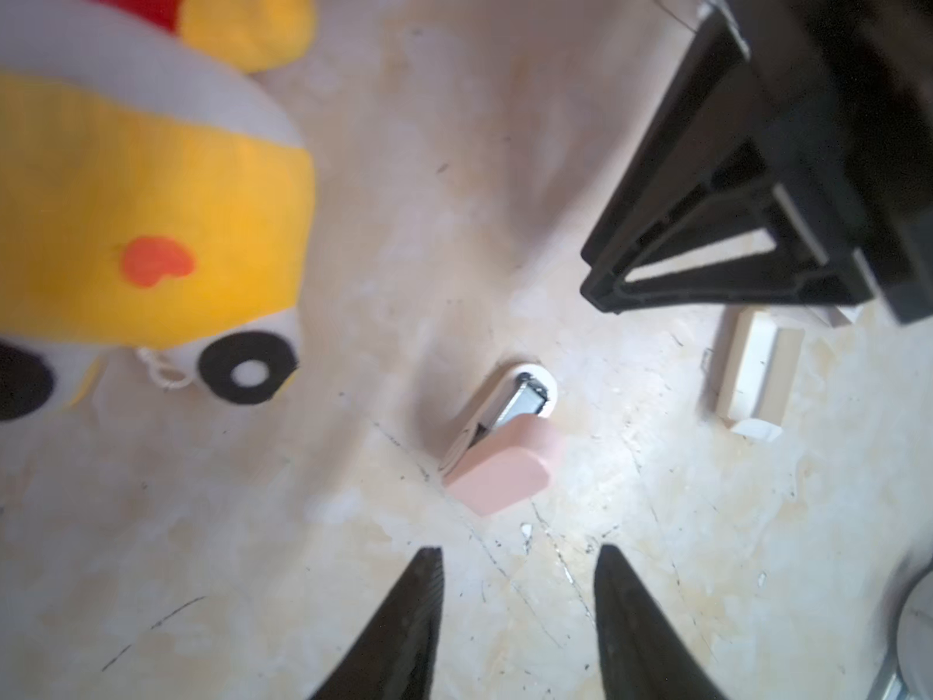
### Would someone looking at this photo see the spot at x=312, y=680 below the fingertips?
yes

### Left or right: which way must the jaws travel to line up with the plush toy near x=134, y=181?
left

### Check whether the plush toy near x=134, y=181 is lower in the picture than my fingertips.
no

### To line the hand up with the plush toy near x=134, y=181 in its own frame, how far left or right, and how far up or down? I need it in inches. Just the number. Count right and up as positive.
(-3.8, 3.1)

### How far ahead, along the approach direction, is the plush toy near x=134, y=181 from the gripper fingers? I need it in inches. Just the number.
1.8

